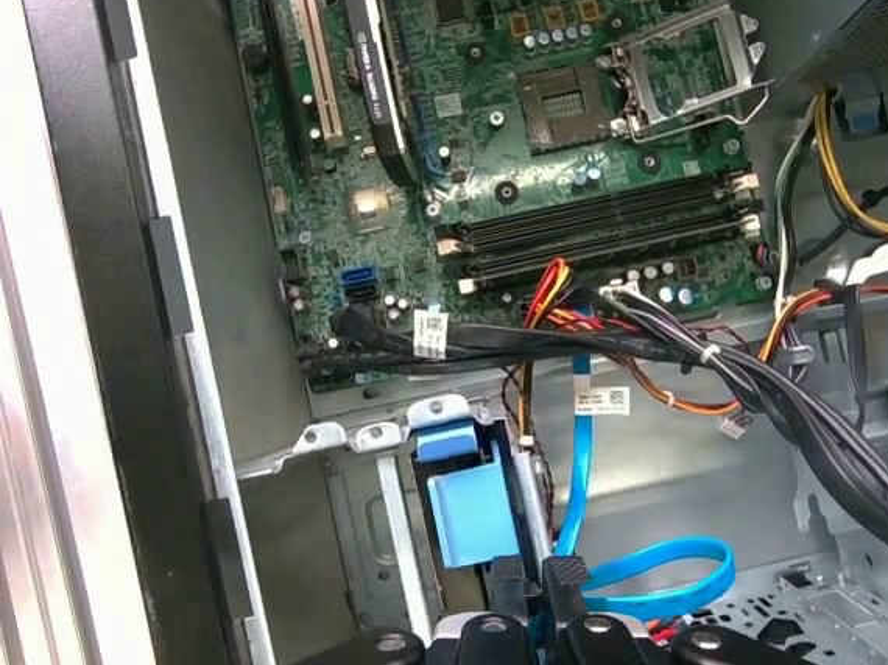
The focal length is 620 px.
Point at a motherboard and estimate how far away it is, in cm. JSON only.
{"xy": [469, 126], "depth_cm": 31.8}
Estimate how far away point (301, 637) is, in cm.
24.0
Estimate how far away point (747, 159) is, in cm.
31.8
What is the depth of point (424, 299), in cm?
31.4
